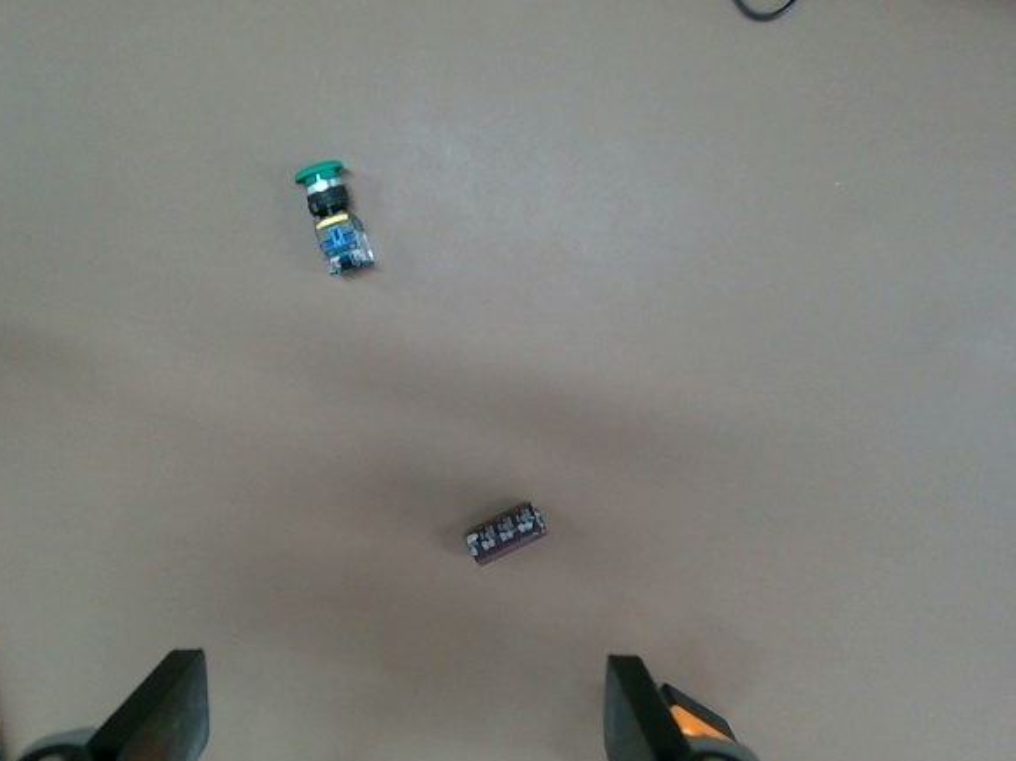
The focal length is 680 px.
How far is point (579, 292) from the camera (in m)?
0.53
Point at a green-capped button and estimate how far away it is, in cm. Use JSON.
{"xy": [331, 218], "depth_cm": 49.2}
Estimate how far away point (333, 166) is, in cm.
49.2
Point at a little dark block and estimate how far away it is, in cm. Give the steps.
Location: (507, 531)
Endpoints: (468, 551), (541, 515)
Size in pixels = sqrt((541 - 468)**2 + (551 - 515)**2) = 81 px
True size ~ 6.6 cm
Distance from the camera = focal length * true size / size in pixels = 680 * 6.6 / 81 = 55.4 cm
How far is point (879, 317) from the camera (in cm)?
52.1
